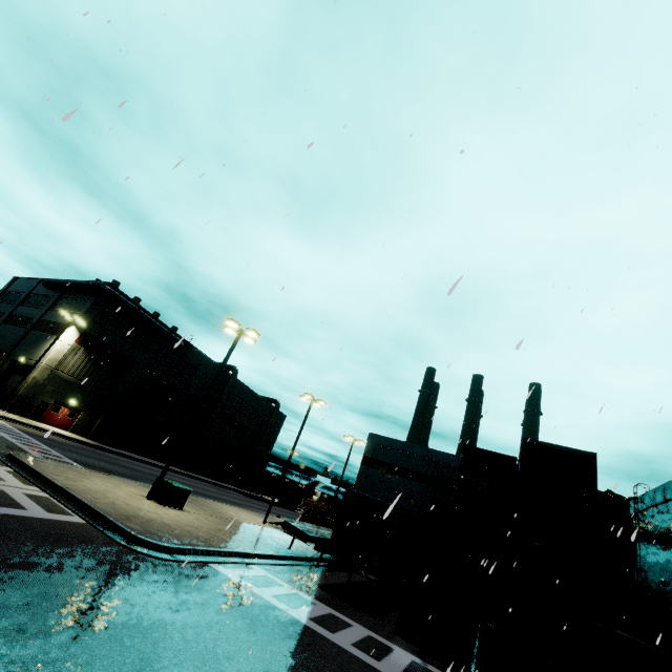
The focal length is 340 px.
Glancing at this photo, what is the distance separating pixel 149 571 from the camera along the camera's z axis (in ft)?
28.5

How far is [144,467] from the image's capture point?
107 feet

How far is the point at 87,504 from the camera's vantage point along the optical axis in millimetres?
11383

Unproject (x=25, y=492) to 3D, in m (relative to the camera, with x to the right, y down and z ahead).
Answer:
(-10.15, 5.14, 10.99)

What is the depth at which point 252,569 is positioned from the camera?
12672 mm

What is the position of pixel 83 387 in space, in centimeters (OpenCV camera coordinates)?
(-2654, 546, 3531)

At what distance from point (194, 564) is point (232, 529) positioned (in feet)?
24.4

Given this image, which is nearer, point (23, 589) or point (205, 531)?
point (23, 589)

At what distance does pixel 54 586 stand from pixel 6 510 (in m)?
4.35

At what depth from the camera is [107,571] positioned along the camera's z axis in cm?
775

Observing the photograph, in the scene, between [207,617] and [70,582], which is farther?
[207,617]

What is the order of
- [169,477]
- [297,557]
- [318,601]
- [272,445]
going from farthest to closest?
[272,445] → [169,477] → [297,557] → [318,601]

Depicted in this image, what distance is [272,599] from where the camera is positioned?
10344 millimetres

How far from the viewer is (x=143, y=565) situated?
8.94 meters

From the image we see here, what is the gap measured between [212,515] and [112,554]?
11599 millimetres

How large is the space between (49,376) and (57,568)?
3383 centimetres

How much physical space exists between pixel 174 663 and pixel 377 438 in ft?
104

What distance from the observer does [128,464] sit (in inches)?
1187

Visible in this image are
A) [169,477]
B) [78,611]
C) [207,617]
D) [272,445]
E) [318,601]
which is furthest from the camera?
[272,445]

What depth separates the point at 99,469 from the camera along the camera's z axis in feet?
69.3

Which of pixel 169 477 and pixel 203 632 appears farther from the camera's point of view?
pixel 169 477

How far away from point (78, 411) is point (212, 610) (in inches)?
1435

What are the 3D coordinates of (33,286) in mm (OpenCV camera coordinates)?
(-39190, -6452, 43469)
